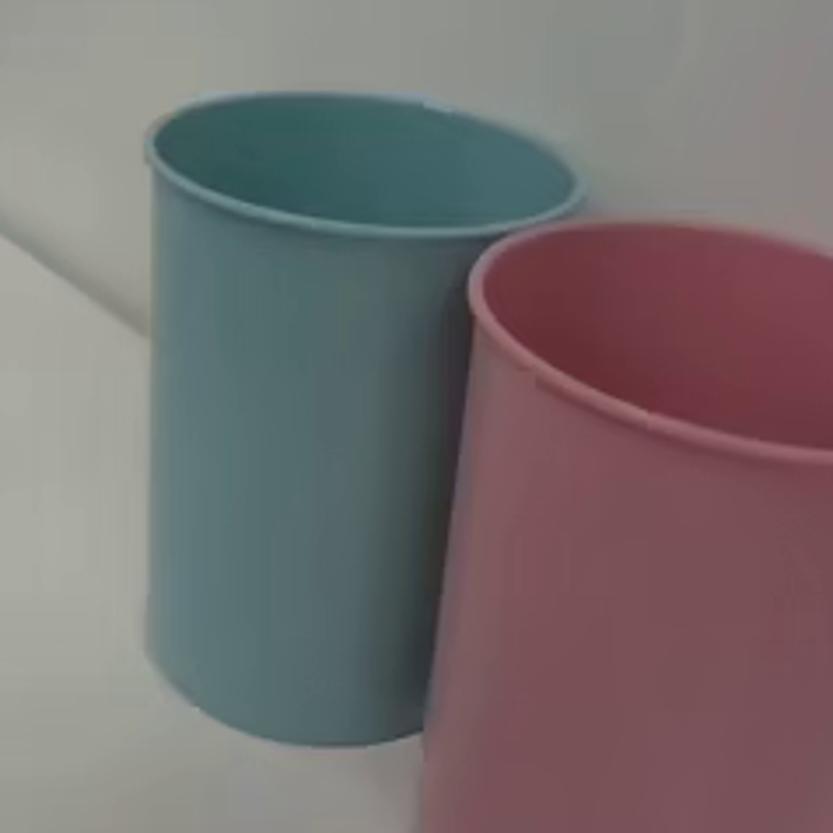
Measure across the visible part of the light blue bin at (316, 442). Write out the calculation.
Actual size ~ 26.6 cm
Edge pixels: (364, 96), (364, 743)
Apparent size = 743 - 96 = 647 px
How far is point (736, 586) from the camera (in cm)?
35.6
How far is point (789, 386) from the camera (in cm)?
47.9
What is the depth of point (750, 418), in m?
0.489
